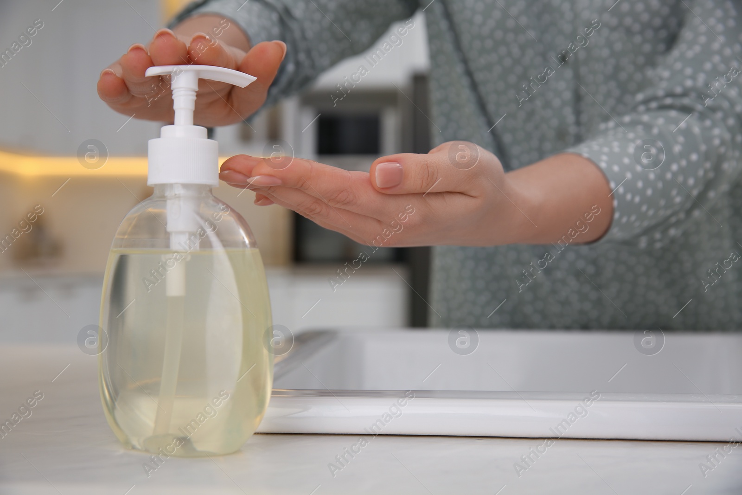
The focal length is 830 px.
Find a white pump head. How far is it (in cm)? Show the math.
Position in the image: (185, 137)
Edges: (176, 183), (201, 65)
Size in the image = √((201 − 176)² + (183 − 65)²) = 121 px
True size ≈ 5.8 cm
Depth = focal length × true size ÷ size in the image = 830 × 5.8 ÷ 121 = 39.8 cm
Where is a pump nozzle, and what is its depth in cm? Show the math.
Position in the image: (191, 85)
Edges: (144, 74), (254, 77)
Size in the image = √((254 − 144)² + (77 − 74)²) = 110 px
True size ≈ 5.3 cm
Depth = focal length × true size ÷ size in the image = 830 × 5.3 ÷ 110 = 40.0 cm
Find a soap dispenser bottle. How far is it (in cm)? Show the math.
Position in the image: (185, 300)
Edges: (185, 454), (188, 65)
Size in the image = √((188 − 185)² + (454 − 65)²) = 389 px
True size ≈ 18.4 cm
Depth = focal length × true size ÷ size in the image = 830 × 18.4 ÷ 389 = 39.3 cm
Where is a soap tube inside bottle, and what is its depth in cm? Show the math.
Position in the image: (171, 335)
Edges: (164, 433), (180, 233)
Size in the image = √((180 − 164)² + (433 − 233)²) = 201 px
True size ≈ 9.3 cm
Depth = focal length × true size ÷ size in the image = 830 × 9.3 ÷ 201 = 38.4 cm
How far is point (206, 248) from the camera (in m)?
0.39
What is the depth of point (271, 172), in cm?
40.6
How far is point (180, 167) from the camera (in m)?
0.40
